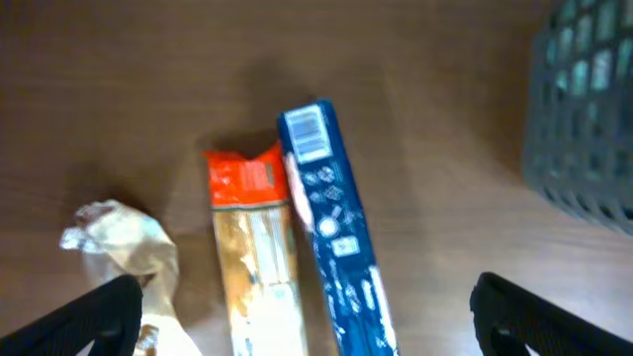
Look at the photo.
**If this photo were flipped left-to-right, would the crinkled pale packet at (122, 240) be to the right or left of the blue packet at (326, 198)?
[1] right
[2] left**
1

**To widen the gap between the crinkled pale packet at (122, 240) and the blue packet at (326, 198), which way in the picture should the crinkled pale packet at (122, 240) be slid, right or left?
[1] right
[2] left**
2

